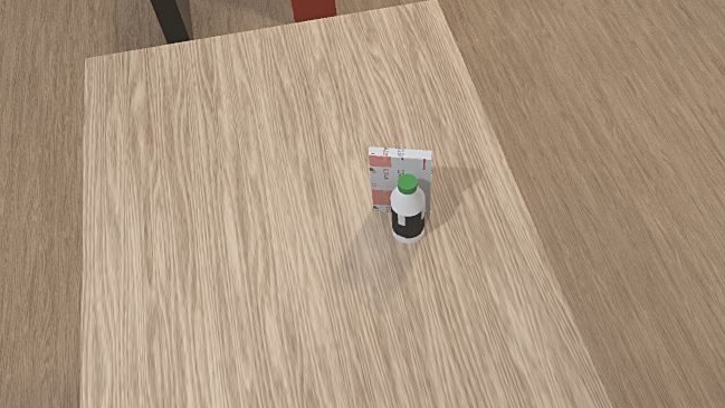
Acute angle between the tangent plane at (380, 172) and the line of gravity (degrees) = 0
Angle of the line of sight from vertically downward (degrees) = 37
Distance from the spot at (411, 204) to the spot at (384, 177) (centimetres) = 7.1
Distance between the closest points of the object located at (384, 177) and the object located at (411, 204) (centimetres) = 0.6
